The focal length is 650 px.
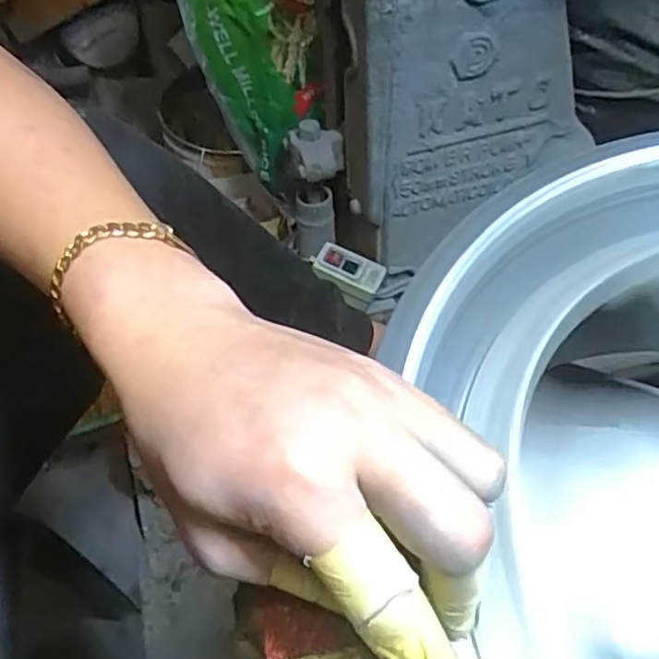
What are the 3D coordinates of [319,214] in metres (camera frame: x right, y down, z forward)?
(-0.012, -0.137, 0.766)

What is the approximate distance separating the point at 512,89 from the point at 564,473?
1.631ft

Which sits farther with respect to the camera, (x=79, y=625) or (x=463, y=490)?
(x=79, y=625)

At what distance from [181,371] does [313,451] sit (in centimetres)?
5.3

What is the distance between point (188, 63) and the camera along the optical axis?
1.116 metres

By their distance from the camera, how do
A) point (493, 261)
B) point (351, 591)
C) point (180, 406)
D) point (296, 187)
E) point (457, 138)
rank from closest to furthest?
point (351, 591) < point (180, 406) < point (493, 261) < point (457, 138) < point (296, 187)

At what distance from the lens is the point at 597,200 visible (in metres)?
0.368

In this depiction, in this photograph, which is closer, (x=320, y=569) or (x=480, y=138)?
(x=320, y=569)

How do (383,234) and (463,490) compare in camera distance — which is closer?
(463,490)

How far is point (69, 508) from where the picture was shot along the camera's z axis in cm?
92.8

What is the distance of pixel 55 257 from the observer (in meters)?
0.237

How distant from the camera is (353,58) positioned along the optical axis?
624mm

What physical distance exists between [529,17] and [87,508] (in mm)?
836

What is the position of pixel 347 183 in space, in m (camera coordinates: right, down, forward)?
(0.020, -0.169, 0.742)

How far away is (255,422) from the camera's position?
0.177 metres

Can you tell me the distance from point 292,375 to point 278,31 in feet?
2.020

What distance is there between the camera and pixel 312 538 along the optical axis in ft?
0.554

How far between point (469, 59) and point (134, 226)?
0.494 meters

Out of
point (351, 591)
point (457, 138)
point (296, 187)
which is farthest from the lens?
point (296, 187)

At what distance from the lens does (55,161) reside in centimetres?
25.1

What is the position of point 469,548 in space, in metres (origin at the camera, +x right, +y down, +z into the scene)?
(0.035, 0.055, 0.168)

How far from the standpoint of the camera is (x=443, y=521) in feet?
0.555

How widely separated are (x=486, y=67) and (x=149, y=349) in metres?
0.550
